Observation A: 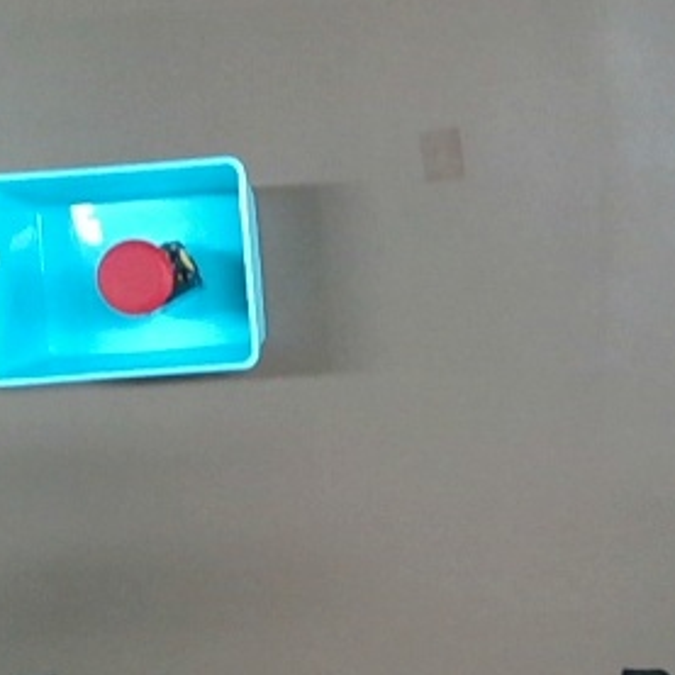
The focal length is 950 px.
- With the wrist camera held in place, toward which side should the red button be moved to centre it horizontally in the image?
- right
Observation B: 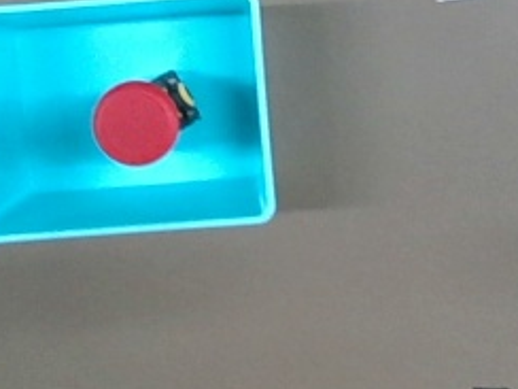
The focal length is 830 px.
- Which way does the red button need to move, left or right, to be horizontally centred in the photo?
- right
